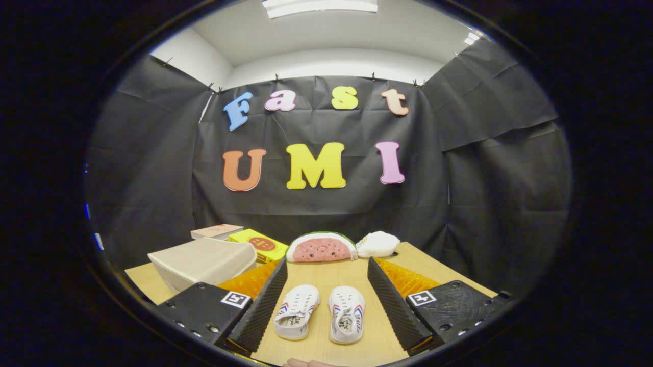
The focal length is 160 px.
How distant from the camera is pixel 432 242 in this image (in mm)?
951

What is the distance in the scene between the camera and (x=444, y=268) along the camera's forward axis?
1.365 ft

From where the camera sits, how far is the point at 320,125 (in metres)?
1.034

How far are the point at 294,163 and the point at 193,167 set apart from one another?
0.819 metres

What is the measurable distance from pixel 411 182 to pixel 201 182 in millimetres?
1469

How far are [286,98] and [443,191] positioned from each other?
1.391 meters

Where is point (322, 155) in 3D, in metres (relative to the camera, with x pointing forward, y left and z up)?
(1.012, 0.054, 0.227)

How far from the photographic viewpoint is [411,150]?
1.004 metres

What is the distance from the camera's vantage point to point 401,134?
3.296 feet

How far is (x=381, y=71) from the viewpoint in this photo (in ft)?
3.627

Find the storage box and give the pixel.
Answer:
[204, 262]

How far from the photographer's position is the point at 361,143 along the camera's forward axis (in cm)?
102.4

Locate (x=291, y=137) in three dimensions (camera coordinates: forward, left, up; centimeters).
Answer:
(102.0, 26.6, 37.5)

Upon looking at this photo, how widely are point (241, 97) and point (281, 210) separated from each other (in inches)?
45.59

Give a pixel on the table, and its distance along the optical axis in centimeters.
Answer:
[433, 270], 43.2 centimeters

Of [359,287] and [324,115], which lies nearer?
[359,287]

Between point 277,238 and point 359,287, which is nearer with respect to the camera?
point 359,287

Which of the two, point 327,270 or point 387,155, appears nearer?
point 327,270

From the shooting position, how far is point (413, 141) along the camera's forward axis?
1004 millimetres
